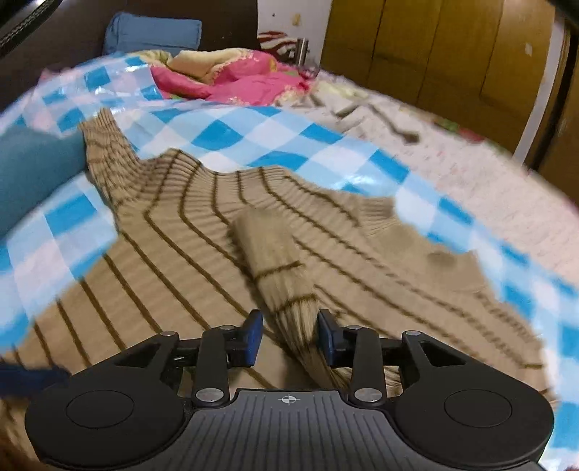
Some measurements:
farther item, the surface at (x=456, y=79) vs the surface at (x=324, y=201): the surface at (x=456, y=79)
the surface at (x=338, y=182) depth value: 11.7 inches
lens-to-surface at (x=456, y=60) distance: 48.8 inches
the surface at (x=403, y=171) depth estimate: 13.3 inches
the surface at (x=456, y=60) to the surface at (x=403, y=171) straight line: 70.3 inches
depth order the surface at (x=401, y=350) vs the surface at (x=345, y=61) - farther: the surface at (x=345, y=61)
